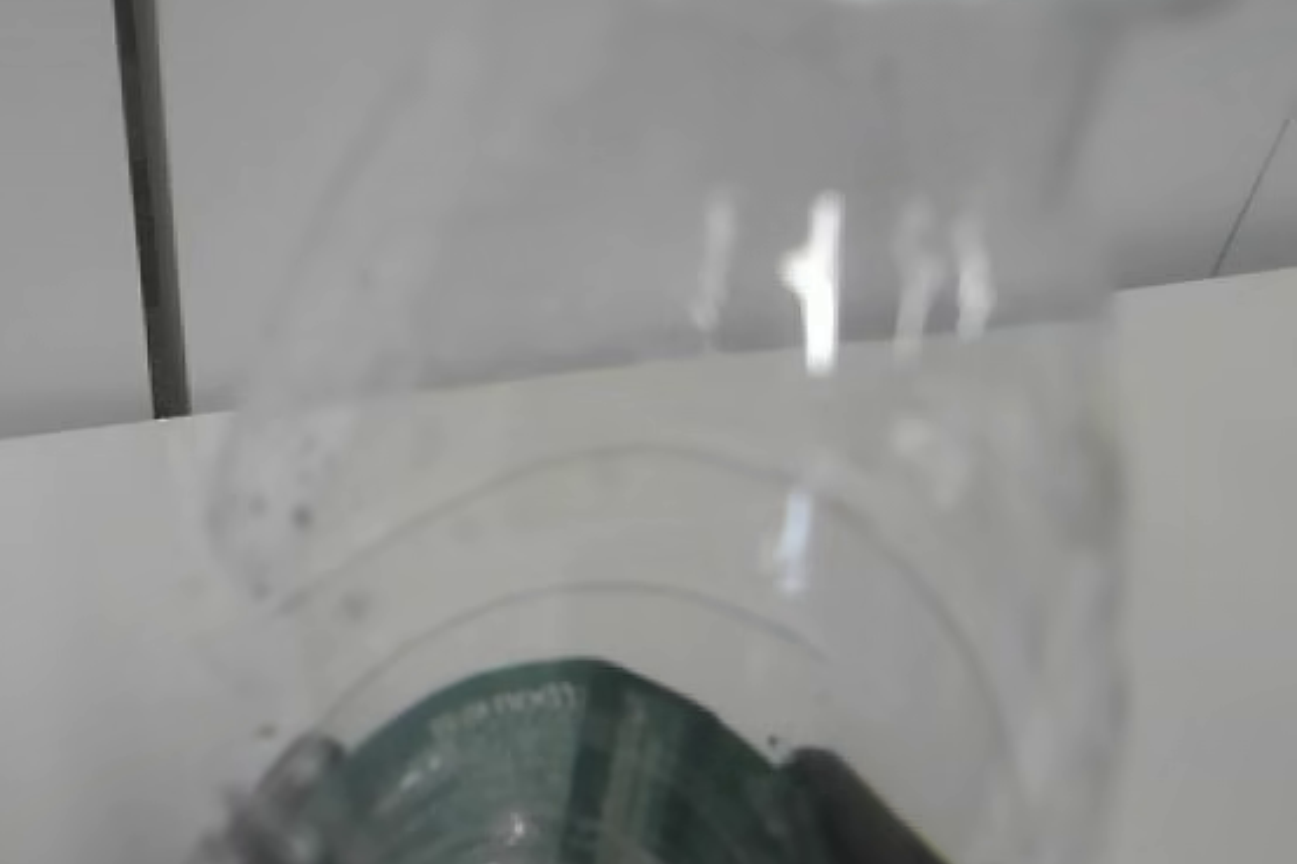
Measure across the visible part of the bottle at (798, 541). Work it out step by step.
Physical size ~ 21.3 cm
Edges: (221, 462), (1118, 586)
Size in pixels = sqrt((1118 - 221)**2 + (586 - 462)**2) = 906 px
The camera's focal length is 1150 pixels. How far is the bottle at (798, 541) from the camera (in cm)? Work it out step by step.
Depth = focal length * physical size / size in pixels = 1150 * 21.3 / 906 = 27.0 cm
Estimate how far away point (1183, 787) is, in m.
0.225
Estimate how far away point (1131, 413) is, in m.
0.345
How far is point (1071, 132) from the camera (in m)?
0.384
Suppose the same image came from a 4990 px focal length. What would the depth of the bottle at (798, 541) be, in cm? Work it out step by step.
Depth = focal length * physical size / size in pixels = 4990 * 21.3 / 906 = 117.3 cm
